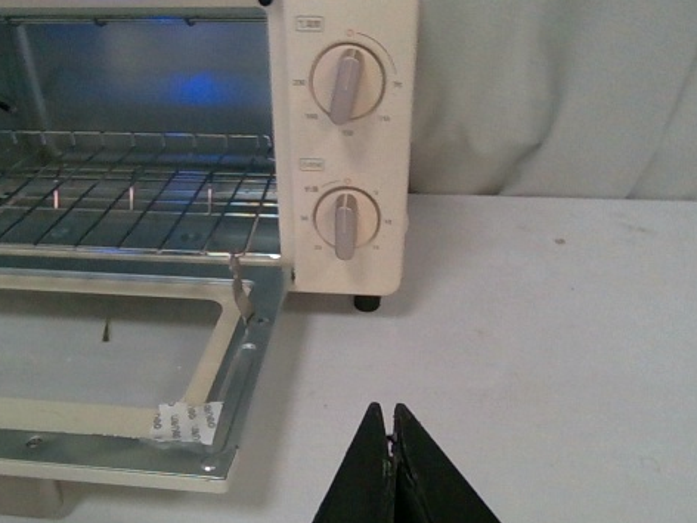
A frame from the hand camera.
Q1. Does the photo show an oven?
A1. yep

Q2. closer to camera: the spot at (15, 279) or the spot at (517, 192)? Answer in a sentence.
A2. From the camera's viewpoint, the closer of the spot at (15, 279) and the spot at (517, 192) is the spot at (15, 279).

